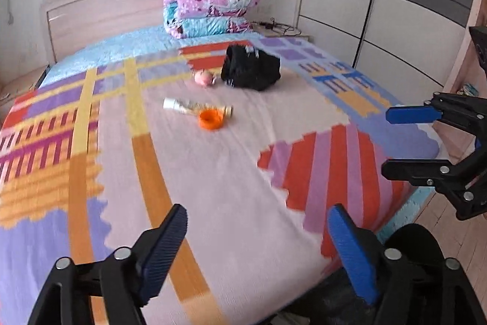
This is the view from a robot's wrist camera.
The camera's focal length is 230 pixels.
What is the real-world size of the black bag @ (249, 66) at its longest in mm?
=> 91 millimetres
